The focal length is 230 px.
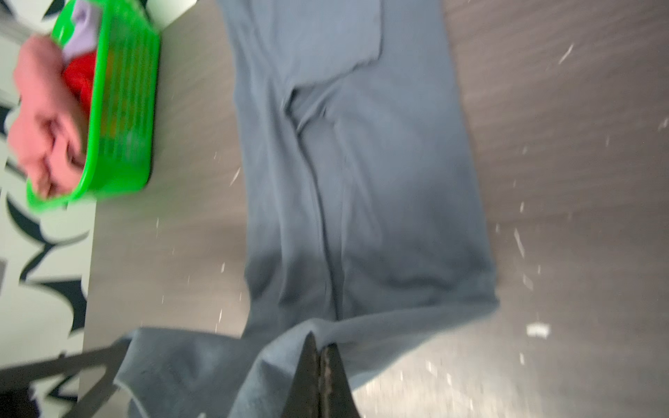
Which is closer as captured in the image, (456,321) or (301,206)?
(456,321)

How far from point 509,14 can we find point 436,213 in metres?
0.16

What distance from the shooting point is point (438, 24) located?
0.21 m

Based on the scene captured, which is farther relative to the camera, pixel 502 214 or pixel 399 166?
pixel 399 166

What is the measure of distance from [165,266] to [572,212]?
1.537 feet

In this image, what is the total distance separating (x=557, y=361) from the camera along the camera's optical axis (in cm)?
15.4

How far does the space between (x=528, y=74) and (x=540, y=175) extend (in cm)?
7.5

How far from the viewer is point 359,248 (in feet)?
0.73

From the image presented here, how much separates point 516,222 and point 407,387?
0.490 ft

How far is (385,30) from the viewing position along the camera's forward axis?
239 millimetres

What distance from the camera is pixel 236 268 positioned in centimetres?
29.4

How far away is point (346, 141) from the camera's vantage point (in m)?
0.24

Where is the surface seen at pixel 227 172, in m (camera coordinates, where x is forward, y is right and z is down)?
(0.325, -0.128, -0.050)

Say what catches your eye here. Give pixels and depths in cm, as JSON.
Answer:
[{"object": "t-shirt", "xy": [361, 181], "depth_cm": 23.0}, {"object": "green basket", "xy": [123, 108], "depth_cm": 37.8}]

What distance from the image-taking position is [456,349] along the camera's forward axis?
0.18 meters

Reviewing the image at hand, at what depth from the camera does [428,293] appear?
0.628 ft

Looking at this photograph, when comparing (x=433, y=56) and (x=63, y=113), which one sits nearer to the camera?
(x=433, y=56)

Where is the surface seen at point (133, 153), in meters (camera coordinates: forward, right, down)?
(0.389, -0.311, -0.091)
